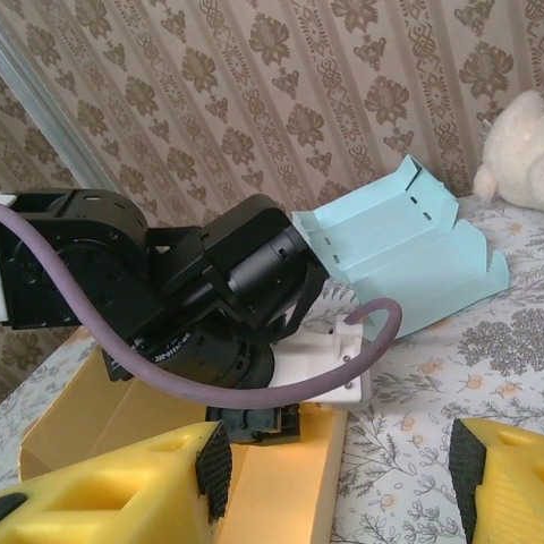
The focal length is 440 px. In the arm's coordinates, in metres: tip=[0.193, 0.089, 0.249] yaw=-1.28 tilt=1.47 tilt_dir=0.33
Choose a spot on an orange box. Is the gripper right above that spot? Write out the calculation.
Orange box: pixel (275, 493)
Where the gripper would land: below the image
Gap right in the image: about -0.146 m
Gap up in the image: about 0.155 m
Image right, in the arm's axes = (cos(yaw), sin(yaw)) = (cos(-1.28), sin(-1.28)) = (0.287, -0.958)
Image up, in the arm's axes = (-sin(yaw), cos(yaw)) = (0.958, 0.287)
Move = gap right * image right + gap up * image up = -0.146 * (0.287, -0.958) + 0.155 * (0.958, 0.287) = (0.107, 0.184) m
New position = tip + move = (0.193, 0.089) + (0.107, 0.184) = (0.300, 0.273) m
Length of the move = sqrt(0.107^2 + 0.184^2) = 0.213 m
Lined up (within 0.02 m)? 0.213 >= 0.02, so no
